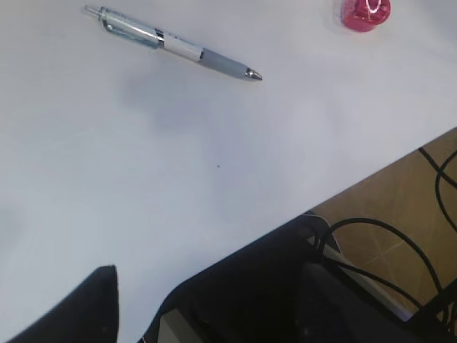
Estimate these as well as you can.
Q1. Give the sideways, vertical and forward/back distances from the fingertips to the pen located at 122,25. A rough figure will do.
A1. 66 millimetres left, then 75 millimetres up, then 243 millimetres forward

